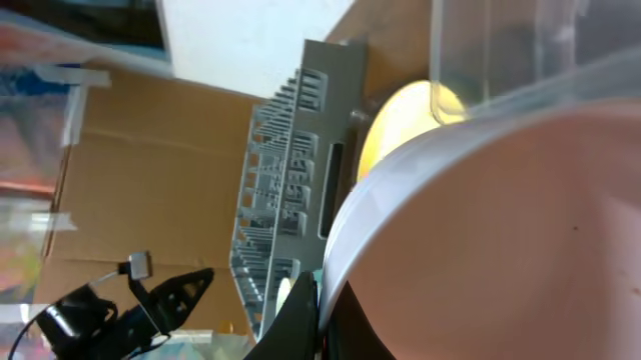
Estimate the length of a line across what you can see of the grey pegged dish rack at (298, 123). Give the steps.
Real size ≈ 46.6 cm
Edge pixels: (253, 333), (321, 43)
Size in the image = sqrt((321 - 253)^2 + (333 - 43)^2) = 298 px
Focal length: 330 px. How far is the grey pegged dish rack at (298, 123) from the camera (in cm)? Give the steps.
Distance = focal length * real size / size in the image = 330 * 46.6 / 298 = 51.6 cm
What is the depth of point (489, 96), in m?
0.179
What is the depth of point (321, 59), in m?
0.489
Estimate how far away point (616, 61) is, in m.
0.181
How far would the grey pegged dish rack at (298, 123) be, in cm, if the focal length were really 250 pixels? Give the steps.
Distance = focal length * real size / size in the image = 250 * 46.6 / 298 = 39.1 cm
